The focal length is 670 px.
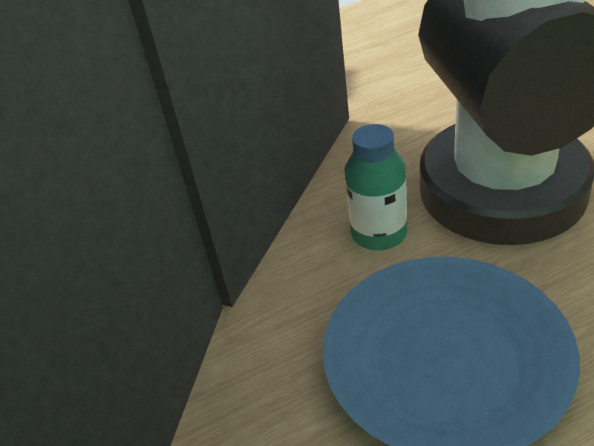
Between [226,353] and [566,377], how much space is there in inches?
8.83

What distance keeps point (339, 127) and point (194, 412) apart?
1.041ft

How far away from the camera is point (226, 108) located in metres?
0.44

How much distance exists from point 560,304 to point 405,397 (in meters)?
0.13

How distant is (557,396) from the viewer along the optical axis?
1.315ft

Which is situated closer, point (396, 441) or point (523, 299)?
point (396, 441)

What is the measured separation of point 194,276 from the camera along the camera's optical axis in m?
0.45

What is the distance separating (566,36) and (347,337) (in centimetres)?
23.6

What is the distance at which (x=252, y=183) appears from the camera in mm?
498

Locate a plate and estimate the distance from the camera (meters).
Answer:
[451,355], 0.446 meters

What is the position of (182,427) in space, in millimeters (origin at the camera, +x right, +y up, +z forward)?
(-74, -133, 437)

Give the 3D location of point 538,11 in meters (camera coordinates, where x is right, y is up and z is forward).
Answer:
(0.148, 0.129, 0.413)

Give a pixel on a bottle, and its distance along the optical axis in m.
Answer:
(376, 189), 0.491 m

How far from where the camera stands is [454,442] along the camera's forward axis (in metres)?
0.39

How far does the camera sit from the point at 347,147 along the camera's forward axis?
25.17 inches

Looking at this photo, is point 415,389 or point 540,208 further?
point 540,208

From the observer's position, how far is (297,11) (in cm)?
51.6

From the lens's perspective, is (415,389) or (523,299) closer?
(415,389)

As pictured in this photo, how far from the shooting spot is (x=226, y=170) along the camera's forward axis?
1.505 feet
